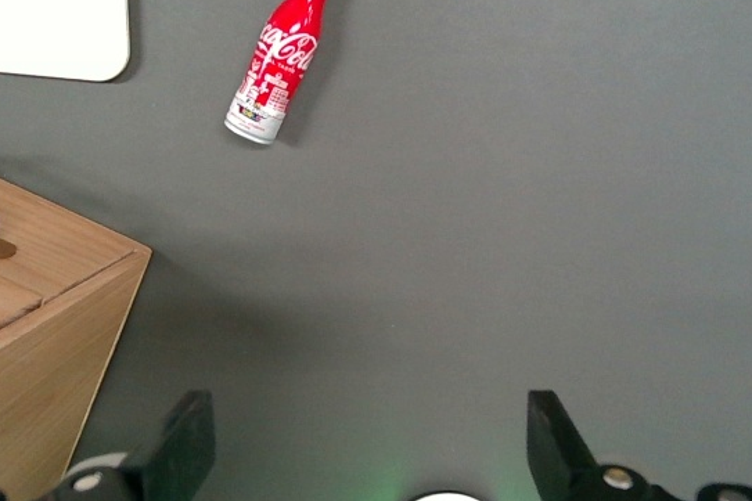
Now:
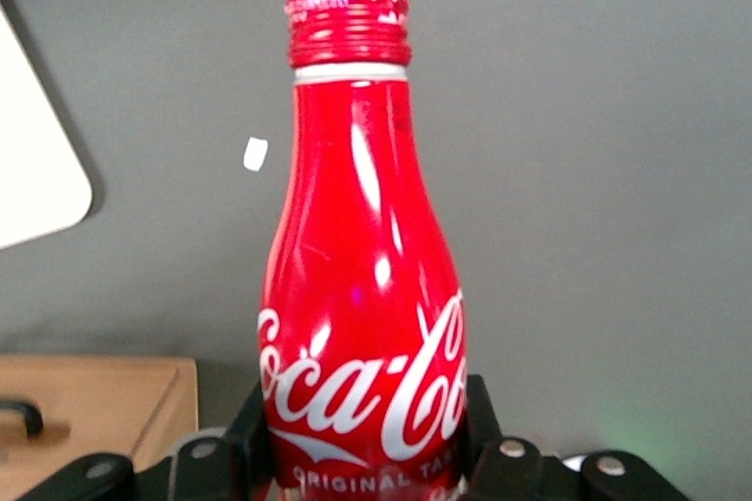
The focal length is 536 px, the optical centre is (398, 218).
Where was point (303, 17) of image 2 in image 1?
moved
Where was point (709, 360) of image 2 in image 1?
[616, 450]
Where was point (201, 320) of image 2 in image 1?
[173, 216]
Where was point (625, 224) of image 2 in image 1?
[586, 289]
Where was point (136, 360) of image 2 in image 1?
[100, 226]
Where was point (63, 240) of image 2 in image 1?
[82, 91]
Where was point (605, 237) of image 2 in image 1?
[564, 293]
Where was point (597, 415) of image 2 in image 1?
[493, 459]
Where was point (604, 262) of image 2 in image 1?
[554, 316]
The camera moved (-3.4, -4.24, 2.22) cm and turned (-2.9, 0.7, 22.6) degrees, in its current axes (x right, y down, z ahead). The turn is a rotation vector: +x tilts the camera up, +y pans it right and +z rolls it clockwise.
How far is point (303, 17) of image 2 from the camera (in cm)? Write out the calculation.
Match in image 1: it moved, so can't triangulate
Depth by eye: about 11.6 cm
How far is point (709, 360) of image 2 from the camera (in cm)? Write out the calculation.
Match in image 1: (616, 450)
Lens distortion: small
Without the rotation = (616, 450) rotated by (2.9, -0.7, -22.6) degrees = (671, 321)
Disparity in y = 321 - 360 = -39 px
Pixels from centre = 321 - 218 = 103 px
Depth = (focal length * move down - pixels from centre * move ahead) / disparity = (536 * (-4.24) - 103 * 2.22) / (-39) = (-2272.64 - 228.66) / (-39) = -2501.3 / (-39) = 64.1 cm
